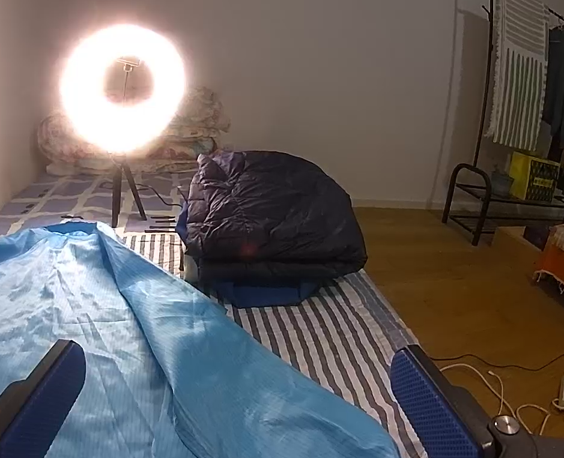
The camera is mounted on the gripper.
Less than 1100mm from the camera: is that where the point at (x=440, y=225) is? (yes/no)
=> no
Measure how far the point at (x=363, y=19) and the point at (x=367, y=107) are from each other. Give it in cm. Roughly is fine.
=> That's roughly 51cm.
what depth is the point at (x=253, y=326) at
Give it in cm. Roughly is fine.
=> 54cm from the camera.
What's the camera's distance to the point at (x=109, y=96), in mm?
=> Estimated at 839mm.
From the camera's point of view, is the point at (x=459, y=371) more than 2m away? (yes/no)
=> no
